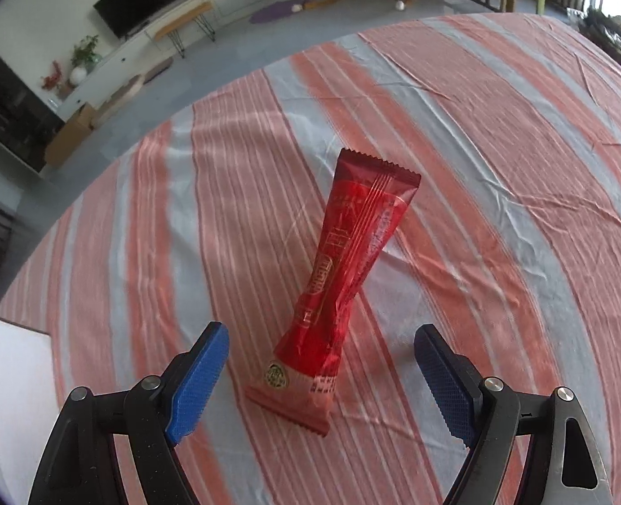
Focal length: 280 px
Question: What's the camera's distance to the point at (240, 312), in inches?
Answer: Looks like 5.3 in.

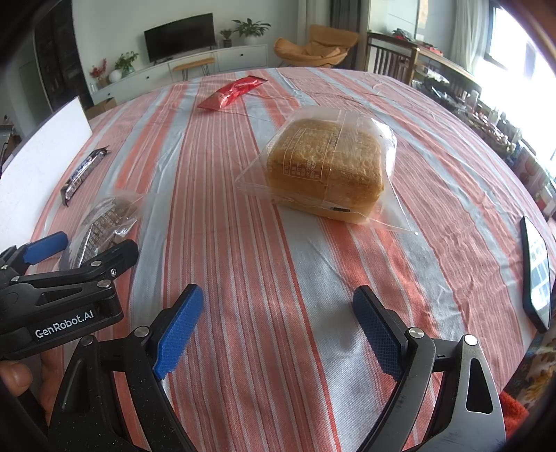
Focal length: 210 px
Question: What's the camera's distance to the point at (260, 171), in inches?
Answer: Looks like 7.1 in.

